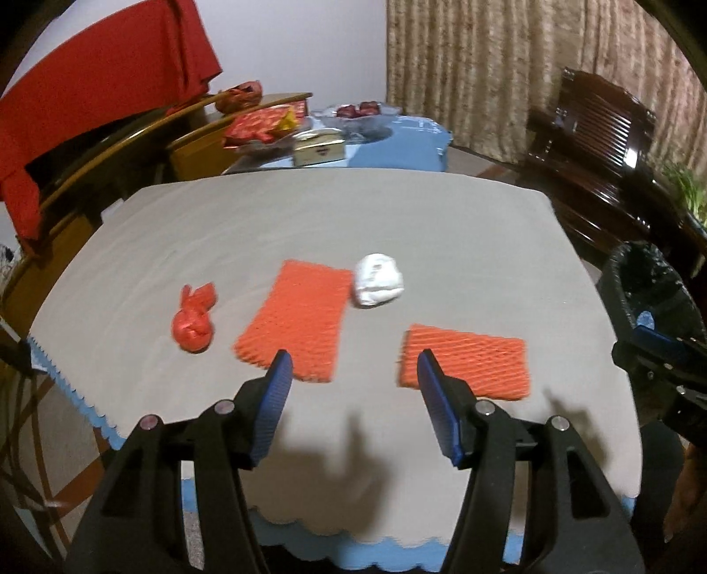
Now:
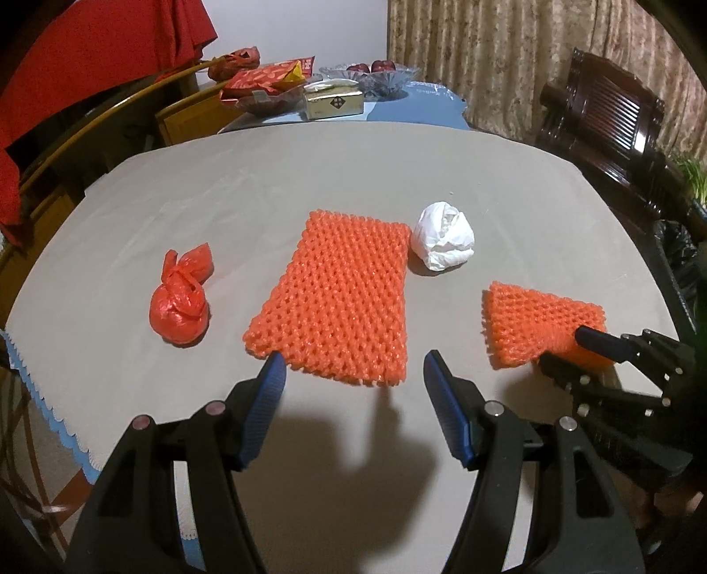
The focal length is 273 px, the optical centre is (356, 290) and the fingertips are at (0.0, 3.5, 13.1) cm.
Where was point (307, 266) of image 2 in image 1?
[277, 301]
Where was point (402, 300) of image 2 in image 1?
[338, 327]
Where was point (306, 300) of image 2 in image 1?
[275, 325]
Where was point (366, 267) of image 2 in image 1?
[317, 303]
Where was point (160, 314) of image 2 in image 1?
[179, 330]
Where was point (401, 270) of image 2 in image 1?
[341, 305]
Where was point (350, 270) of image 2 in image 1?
[305, 304]
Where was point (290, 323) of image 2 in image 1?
[263, 340]
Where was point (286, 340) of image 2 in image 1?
[259, 350]
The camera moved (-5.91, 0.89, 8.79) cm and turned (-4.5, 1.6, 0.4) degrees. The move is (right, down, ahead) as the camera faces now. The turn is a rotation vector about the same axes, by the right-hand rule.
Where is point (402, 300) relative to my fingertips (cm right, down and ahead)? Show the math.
Same point in image 1: (338, 327)
Lens distortion: small
With the camera's turn undone = (338, 327) rotated by (4.5, -1.6, -0.4) degrees = (331, 306)
Parallax in x = 331 - 402 = -71 px
Pixels from centre = 331 - 356 = -25 px
Depth = (focal length * move right - pixels from centre * move ahead) / parallax = (273 * (-5.91) - (-25) * 8.79) / (-71) = (-1613.43 - (-219.75)) / (-71) = -1393.68 / (-71) = 19.6 cm
Right of the camera = (x - centre x) * depth / focal length = (402 - 356) * 19.6 / 273 = 3.3 cm
Down from the camera = (y - centre y) * depth / focal length = (300 - 290) * 19.6 / 273 = 0.7 cm
Offset = (right, down, depth) - fingertips = (3.3, 0.7, 19.6) - (0.0, 3.5, 13.1) = (3.3, -2.8, 6.5) cm
Between the fingers? no
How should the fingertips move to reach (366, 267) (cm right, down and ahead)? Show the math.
Same point in image 1: (317, 303)
Lens distortion: small
With the camera's turn undone = (317, 303) rotated by (4.5, -1.6, -0.4) degrees = (309, 282)
Parallax in x = 309 - 366 = -57 px
Pixels from centre = 309 - 356 = -47 px
Depth = (focal length * move right - pixels from centre * move ahead) / parallax = (273 * (-5.91) - (-47) * 8.79) / (-57) = (-1613.43 - (-413.13)) / (-57) = -1200.3 / (-57) = 21.1 cm
Right of the camera = (x - centre x) * depth / focal length = (366 - 356) * 21.1 / 273 = 0.8 cm
Down from the camera = (y - centre y) * depth / focal length = (267 - 290) * 21.1 / 273 = -1.8 cm
Offset = (right, down, depth) - fingertips = (0.8, -1.8, 21.1) - (0.0, 3.5, 13.1) = (0.8, -5.3, 8.0) cm
Between the fingers? no
